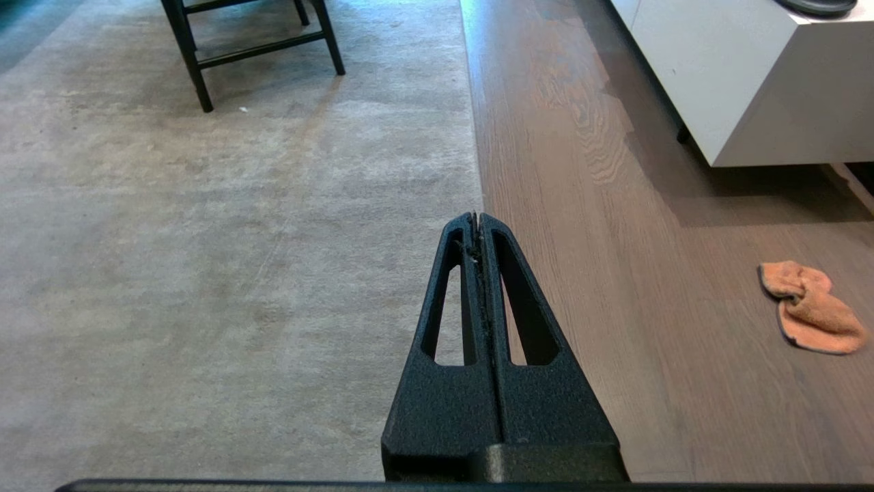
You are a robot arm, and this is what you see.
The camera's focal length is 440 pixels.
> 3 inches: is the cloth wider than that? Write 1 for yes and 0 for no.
1
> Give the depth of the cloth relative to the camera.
Close to 31.2 inches.
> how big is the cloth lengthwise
About 7.7 inches, I think.
